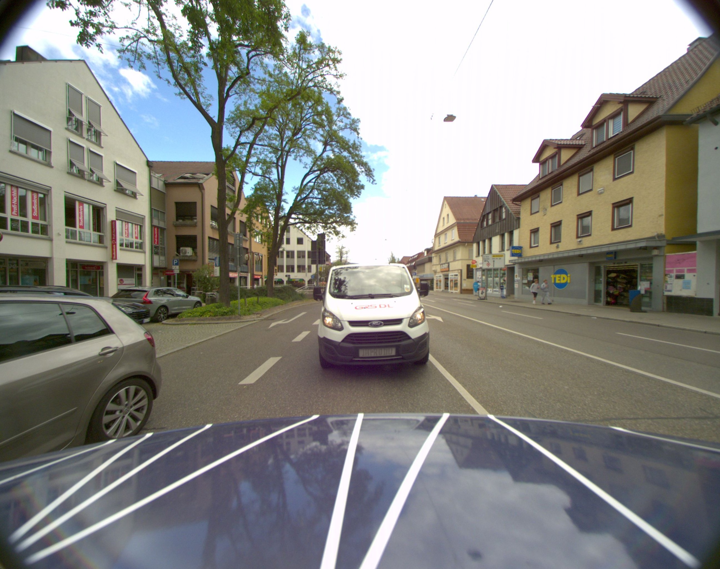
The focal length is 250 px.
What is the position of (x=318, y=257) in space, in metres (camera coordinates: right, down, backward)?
(-4.06, -2.86, -23.92)

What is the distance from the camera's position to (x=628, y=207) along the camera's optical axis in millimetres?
13159

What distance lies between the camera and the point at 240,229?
3207 centimetres

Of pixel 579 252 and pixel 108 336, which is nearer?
pixel 108 336

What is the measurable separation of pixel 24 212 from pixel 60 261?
346cm

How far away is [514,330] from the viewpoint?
829 centimetres

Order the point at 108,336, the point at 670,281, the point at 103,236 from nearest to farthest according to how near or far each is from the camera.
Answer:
the point at 108,336, the point at 670,281, the point at 103,236

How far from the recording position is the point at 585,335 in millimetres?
7422

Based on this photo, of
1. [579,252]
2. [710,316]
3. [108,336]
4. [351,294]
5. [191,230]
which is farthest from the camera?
[191,230]

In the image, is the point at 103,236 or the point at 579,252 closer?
the point at 579,252

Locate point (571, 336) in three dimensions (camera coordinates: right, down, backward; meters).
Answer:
(6.02, 1.42, -7.26)

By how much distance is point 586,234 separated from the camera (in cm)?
1562

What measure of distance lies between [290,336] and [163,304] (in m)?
7.90

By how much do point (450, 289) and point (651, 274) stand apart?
88.3ft

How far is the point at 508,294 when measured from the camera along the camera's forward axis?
23.9 meters

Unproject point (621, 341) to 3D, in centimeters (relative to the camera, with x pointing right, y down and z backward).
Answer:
(686, 142, -667)

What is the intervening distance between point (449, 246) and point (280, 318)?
102 feet

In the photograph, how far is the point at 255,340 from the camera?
793cm

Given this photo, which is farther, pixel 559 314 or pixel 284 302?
pixel 284 302

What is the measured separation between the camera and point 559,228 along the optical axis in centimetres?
1781

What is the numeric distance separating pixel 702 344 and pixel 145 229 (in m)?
30.9

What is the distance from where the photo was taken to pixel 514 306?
17073mm

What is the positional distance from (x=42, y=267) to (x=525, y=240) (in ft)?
109
